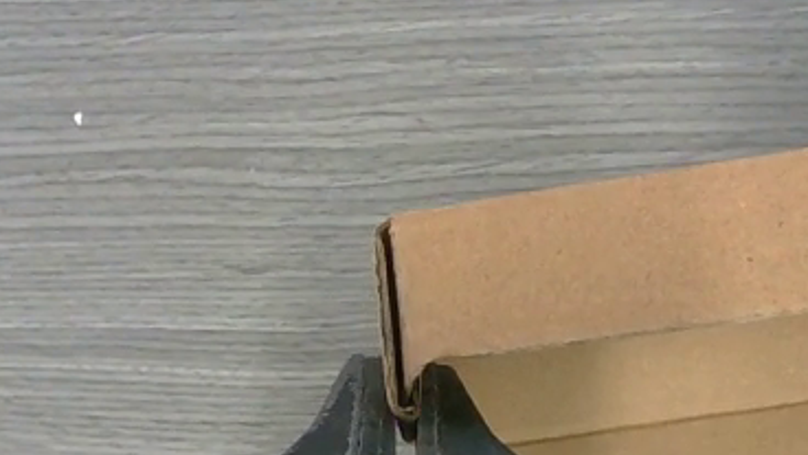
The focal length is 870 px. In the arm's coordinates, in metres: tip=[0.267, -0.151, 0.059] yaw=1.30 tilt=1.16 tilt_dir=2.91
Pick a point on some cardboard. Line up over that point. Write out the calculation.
Cardboard: pixel (716, 311)
Where the gripper would land: (404, 389)
Offset right in the image ≈ 0.044 m
Offset up in the image ≈ 0.003 m
Image right, in the arm's axes = (cos(yaw), sin(yaw)) = (cos(1.30), sin(1.30)) = (0.267, 0.964)
Image up, in the arm's axes = (-sin(yaw), cos(yaw)) = (-0.964, 0.267)
Move = offset right * image right + offset up * image up = 0.044 * (0.267, 0.964) + 0.003 * (-0.964, 0.267) = (0.009, 0.043) m
New position = tip + move = (0.267, -0.151) + (0.009, 0.043) = (0.276, -0.108) m
Distance to move = sqrt(0.009^2 + 0.043^2) = 0.044 m
Lined up already (within 0.02 m)? 0.044 >= 0.02, so no
